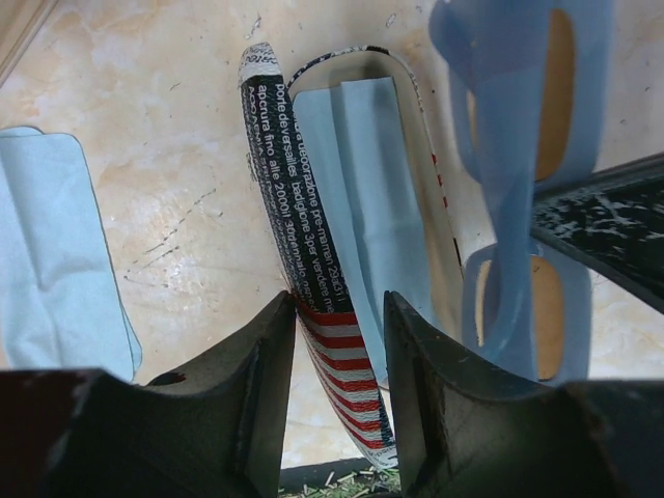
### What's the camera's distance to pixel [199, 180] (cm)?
19.7

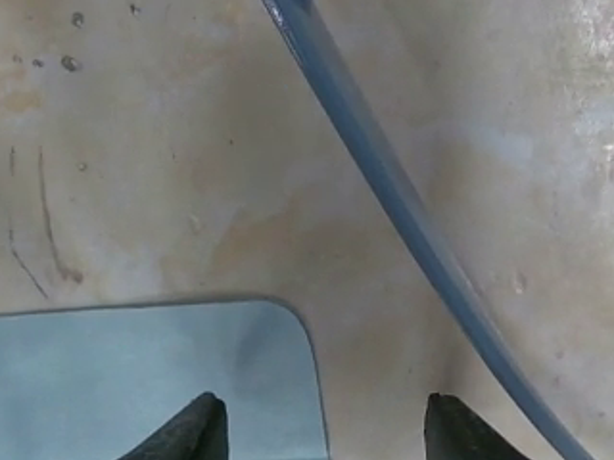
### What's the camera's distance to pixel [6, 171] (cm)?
14.5

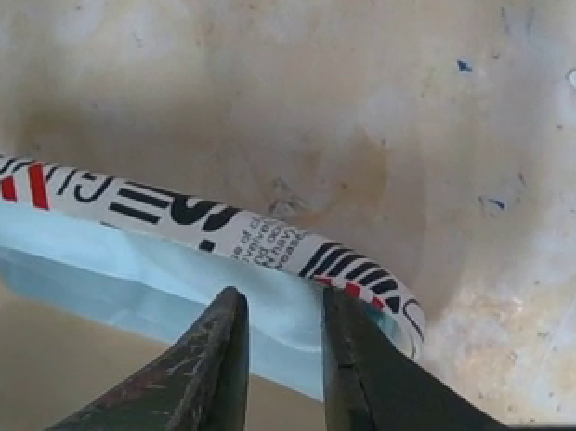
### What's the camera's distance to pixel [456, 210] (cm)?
18.3

